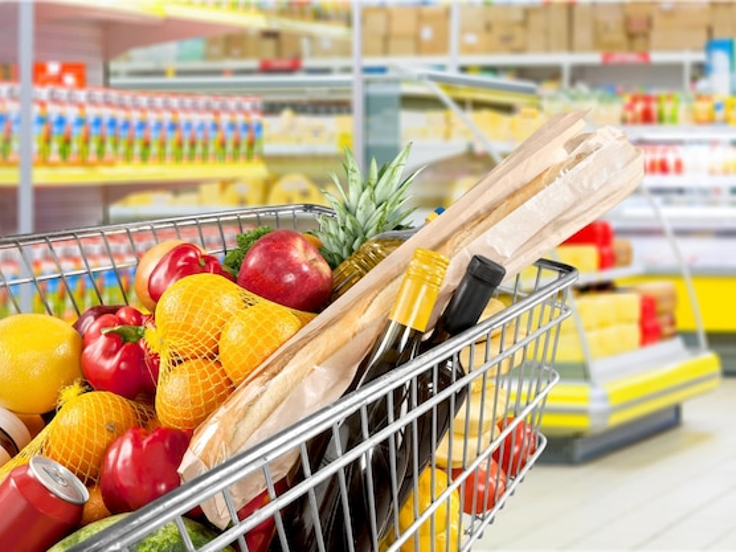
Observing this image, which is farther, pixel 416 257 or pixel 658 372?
pixel 658 372

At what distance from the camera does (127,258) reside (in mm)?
4752

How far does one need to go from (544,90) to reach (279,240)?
21.3 feet

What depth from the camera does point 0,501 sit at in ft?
3.74

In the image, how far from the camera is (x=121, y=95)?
4.93 meters

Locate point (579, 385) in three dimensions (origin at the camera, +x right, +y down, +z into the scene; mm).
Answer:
(822, 428, 4909)

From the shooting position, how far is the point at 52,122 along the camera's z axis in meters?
4.43

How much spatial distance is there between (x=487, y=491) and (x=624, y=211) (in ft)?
20.9

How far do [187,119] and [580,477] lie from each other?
2192 mm

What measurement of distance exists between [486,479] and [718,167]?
674 centimetres

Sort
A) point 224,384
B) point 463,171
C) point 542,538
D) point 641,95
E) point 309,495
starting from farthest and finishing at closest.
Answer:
point 641,95, point 463,171, point 542,538, point 224,384, point 309,495

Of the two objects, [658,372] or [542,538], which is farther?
[658,372]

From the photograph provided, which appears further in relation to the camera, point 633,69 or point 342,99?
point 633,69

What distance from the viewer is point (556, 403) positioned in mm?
4828

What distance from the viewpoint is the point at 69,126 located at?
178 inches

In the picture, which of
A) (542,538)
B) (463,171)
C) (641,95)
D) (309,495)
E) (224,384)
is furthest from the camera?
(641,95)

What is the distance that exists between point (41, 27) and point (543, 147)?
4.24 metres

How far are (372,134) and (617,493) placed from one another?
169cm

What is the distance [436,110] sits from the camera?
197 inches

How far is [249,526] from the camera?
998mm

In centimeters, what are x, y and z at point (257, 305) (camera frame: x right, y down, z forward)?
(-12, 3, 132)

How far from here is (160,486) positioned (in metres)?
1.19

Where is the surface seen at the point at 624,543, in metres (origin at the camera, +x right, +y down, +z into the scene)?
(0.77, 0.81, 3.80)
